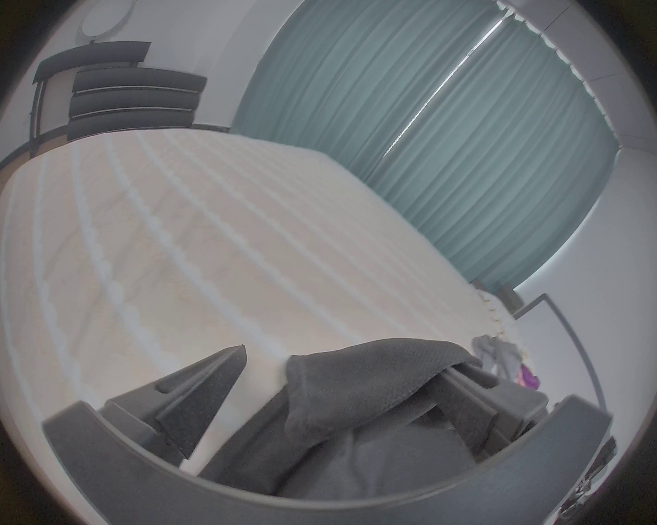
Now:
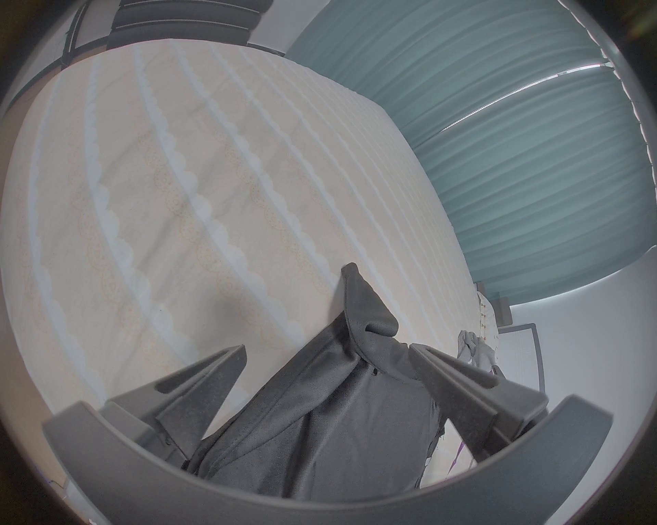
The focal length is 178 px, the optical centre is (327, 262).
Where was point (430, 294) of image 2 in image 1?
[417, 317]
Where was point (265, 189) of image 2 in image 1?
[175, 263]
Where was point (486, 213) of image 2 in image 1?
[455, 212]
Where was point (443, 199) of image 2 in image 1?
[410, 216]
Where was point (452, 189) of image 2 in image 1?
[415, 203]
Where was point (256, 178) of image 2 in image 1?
[166, 254]
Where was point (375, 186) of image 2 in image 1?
[316, 226]
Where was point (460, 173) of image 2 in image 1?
[416, 186]
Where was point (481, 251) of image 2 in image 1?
[465, 250]
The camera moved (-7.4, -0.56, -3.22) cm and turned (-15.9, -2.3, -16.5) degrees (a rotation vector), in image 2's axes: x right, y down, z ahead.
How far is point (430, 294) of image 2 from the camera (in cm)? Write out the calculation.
In image 1: (417, 317)
Lens distortion: too large to triangulate
Depth ≈ 39.6 cm
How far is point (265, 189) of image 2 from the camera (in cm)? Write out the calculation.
In image 1: (175, 263)
Lens distortion: too large to triangulate
Depth ≈ 17.8 cm
